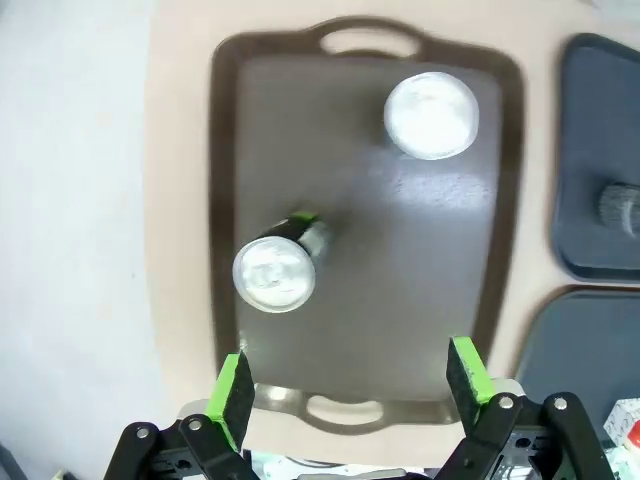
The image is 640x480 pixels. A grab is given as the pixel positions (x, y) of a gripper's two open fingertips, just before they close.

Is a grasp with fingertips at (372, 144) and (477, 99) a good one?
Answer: Yes

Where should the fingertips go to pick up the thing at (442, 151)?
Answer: [[398, 71], [448, 169]]

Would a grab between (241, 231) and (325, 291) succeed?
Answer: Yes

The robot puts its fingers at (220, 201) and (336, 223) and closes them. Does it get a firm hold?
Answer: No

